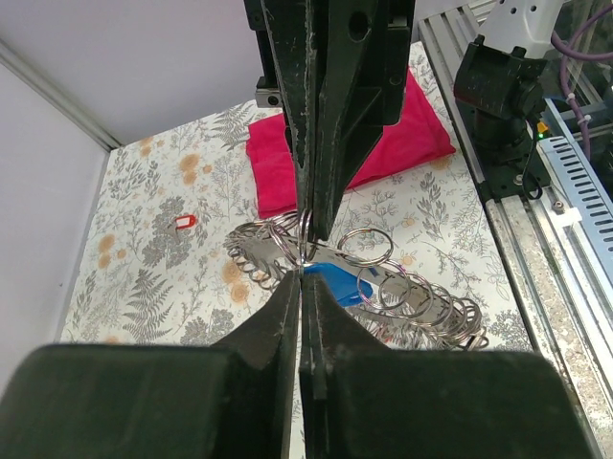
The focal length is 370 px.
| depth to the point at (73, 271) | 71cm |
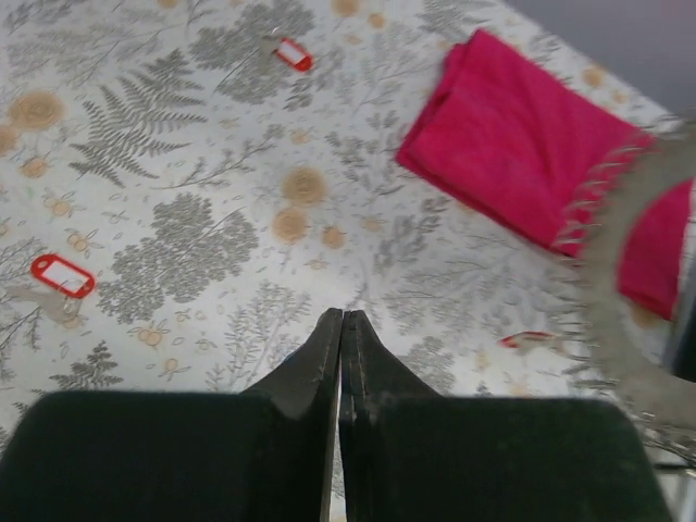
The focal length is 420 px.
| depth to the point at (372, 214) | 39cm |
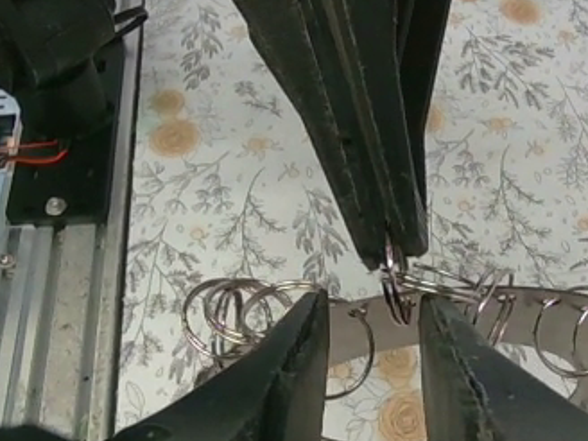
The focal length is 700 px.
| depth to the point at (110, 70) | 61cm |
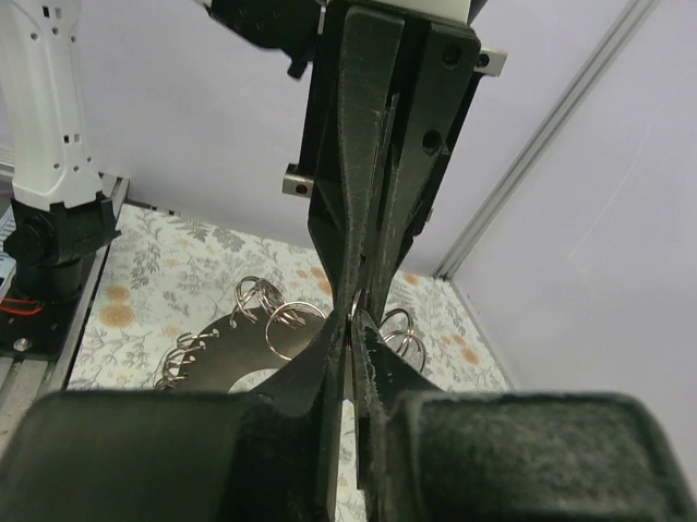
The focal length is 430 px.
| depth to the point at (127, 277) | 59cm |
